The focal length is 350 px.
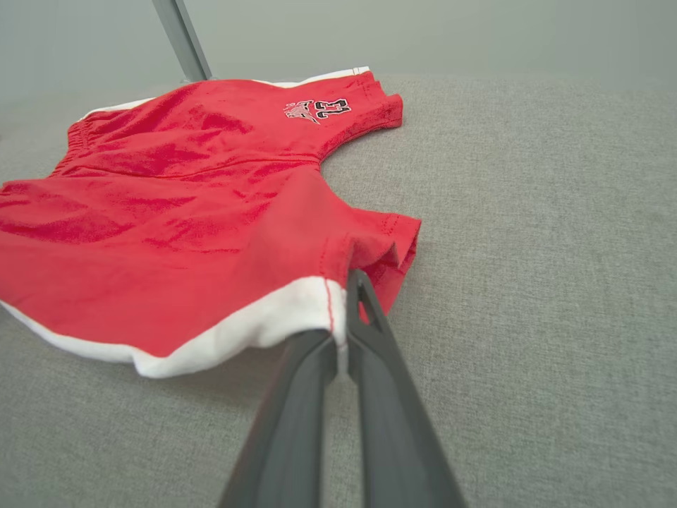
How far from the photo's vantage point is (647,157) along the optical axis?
23.7 cm

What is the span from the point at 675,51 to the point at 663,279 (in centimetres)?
57.6

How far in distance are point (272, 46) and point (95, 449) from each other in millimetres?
700

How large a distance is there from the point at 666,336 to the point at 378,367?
0.171m

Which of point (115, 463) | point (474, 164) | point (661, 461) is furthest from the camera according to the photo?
point (474, 164)

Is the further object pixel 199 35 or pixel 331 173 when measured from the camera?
pixel 199 35

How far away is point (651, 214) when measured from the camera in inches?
8.05

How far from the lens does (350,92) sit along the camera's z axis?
32.5 cm

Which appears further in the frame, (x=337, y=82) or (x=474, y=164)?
(x=337, y=82)

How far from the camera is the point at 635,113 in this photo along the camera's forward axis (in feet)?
0.893

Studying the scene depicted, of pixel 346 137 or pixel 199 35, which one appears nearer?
pixel 346 137

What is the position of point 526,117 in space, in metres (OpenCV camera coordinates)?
(0.150, -0.109, 0.279)

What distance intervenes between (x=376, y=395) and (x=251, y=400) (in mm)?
125

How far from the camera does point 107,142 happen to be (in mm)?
291

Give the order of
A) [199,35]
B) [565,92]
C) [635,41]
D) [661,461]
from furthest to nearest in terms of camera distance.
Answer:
[199,35] > [635,41] > [565,92] > [661,461]

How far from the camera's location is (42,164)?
1.066 feet

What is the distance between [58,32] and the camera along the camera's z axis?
728mm

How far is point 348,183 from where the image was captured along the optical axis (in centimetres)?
24.6

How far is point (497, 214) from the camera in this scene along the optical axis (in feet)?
0.703

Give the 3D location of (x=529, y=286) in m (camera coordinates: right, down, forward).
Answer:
(0.100, 0.017, 0.183)

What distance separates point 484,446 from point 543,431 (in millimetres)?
25

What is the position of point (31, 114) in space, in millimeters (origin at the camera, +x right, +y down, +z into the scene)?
(-414, -188, 443)

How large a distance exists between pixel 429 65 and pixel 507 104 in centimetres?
38.2
